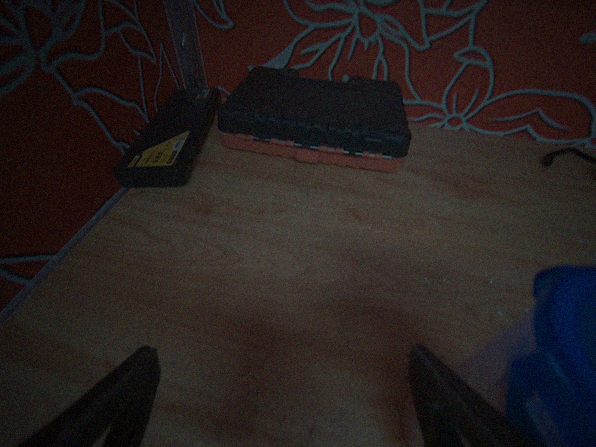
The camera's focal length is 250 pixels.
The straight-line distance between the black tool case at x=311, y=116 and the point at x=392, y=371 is 29 centimetres.
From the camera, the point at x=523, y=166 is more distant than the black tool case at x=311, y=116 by 5 centimetres.
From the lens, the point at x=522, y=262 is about 28 centimetres away.
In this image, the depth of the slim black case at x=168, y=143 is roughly 34 centimetres.
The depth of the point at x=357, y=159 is 35 centimetres.
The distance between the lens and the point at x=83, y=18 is 26 centimetres.
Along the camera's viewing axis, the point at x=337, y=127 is 33 centimetres out.
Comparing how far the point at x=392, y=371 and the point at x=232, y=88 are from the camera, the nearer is the point at x=392, y=371.
